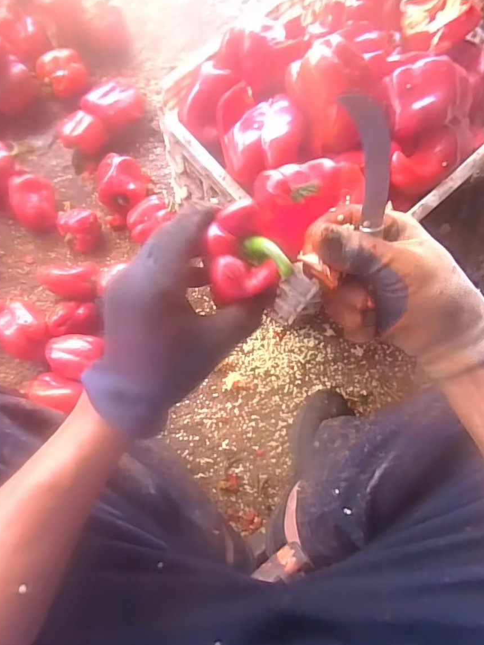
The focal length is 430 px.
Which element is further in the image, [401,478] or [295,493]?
[295,493]

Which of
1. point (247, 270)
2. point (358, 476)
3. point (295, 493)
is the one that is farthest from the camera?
point (295, 493)

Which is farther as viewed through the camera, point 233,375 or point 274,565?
point 233,375

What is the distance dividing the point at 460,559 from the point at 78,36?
1.003 metres

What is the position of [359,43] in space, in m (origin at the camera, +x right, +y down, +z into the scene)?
(0.137, -0.335, 0.513)

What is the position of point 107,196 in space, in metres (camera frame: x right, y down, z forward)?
(-0.237, -0.220, 0.715)

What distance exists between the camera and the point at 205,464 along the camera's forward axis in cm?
71.0

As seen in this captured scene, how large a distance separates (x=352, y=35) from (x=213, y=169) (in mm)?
233

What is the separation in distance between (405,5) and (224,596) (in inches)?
30.88

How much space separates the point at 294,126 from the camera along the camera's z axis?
18.96 inches

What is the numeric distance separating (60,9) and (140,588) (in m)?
0.956

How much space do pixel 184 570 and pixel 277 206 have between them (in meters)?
0.323

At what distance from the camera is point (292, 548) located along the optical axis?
1.835 ft

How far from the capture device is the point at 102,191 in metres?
0.706

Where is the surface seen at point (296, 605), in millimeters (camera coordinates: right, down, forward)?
(44, 243, 382)

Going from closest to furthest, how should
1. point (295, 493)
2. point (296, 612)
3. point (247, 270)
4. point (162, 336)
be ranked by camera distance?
point (162, 336) < point (247, 270) < point (296, 612) < point (295, 493)

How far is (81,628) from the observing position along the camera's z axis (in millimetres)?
350

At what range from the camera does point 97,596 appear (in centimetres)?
35.7

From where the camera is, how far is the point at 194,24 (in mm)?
874

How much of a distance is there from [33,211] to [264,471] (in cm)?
59.8

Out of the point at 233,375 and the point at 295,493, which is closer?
the point at 295,493

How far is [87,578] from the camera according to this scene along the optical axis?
35.8 cm

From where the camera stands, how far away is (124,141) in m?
0.790
